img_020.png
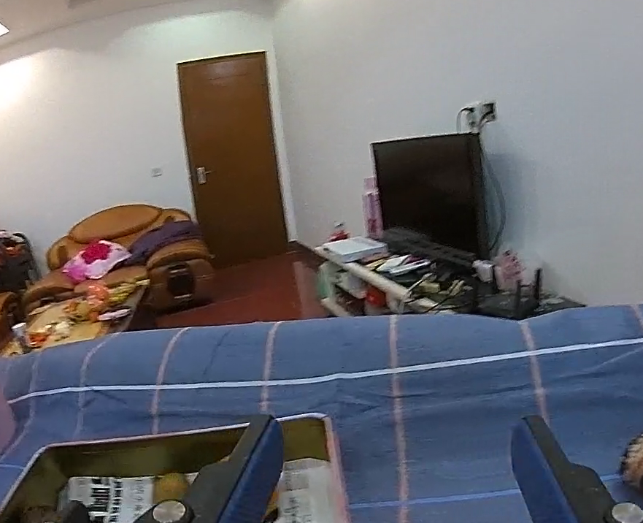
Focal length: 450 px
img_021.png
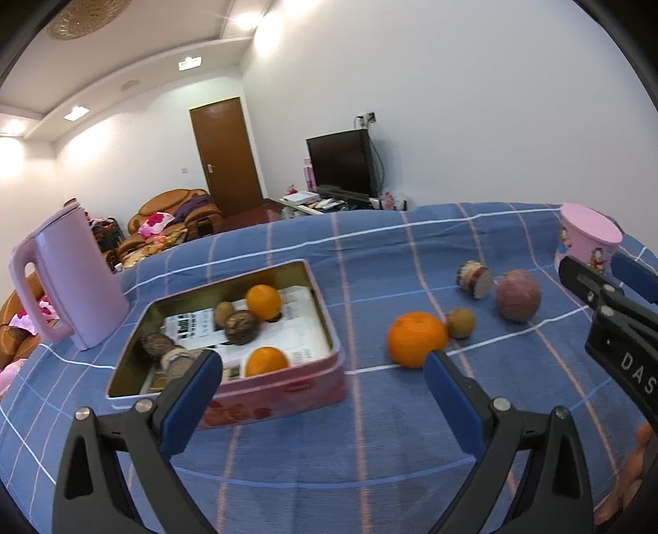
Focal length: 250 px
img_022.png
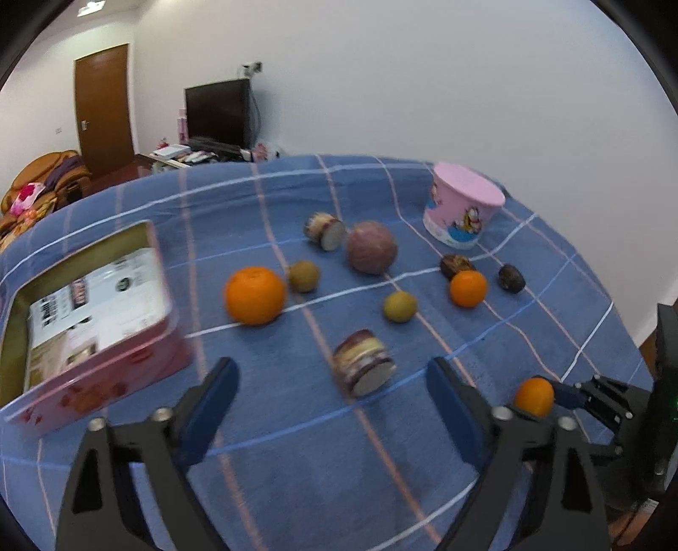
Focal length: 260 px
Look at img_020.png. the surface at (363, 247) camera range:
7 feet.
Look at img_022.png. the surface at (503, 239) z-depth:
1 foot.
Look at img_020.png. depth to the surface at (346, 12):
8 feet.
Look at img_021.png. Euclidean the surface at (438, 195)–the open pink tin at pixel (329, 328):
4 feet.
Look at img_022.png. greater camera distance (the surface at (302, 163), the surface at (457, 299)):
The surface at (302, 163).
